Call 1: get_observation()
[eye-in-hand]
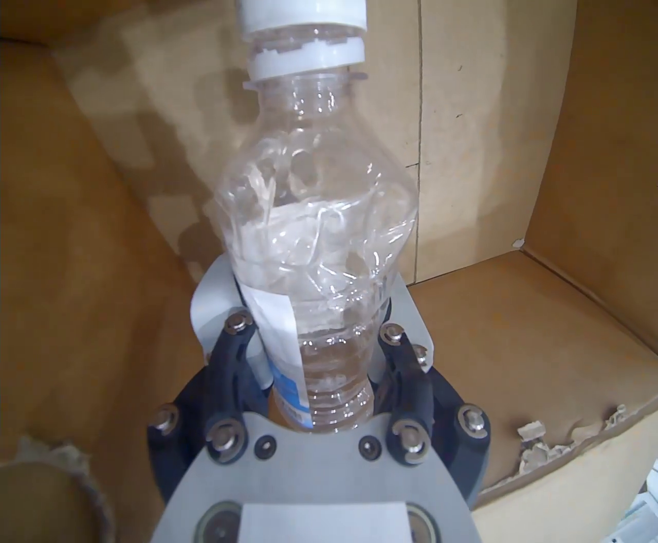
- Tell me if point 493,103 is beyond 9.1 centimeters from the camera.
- yes
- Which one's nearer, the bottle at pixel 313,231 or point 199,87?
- the bottle at pixel 313,231
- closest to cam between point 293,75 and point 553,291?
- point 293,75
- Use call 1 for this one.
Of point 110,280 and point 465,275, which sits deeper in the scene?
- point 465,275
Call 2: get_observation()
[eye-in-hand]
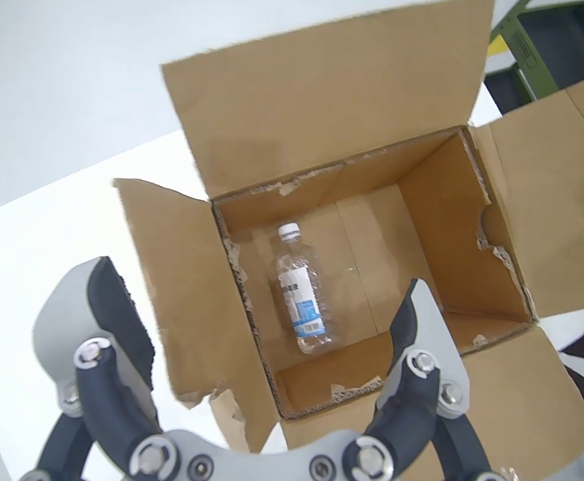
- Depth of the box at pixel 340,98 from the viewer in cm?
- about 27.5 centimeters
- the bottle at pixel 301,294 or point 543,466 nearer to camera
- point 543,466
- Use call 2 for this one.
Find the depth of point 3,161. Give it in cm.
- about 99.0 centimeters
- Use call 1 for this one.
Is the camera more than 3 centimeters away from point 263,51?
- yes
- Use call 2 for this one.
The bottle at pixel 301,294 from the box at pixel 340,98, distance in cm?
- about 23.1 centimeters
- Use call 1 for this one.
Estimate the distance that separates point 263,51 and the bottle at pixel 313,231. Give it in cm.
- about 5.0 centimeters
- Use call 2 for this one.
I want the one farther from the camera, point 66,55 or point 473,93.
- point 66,55
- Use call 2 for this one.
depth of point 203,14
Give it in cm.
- about 122.1 centimeters
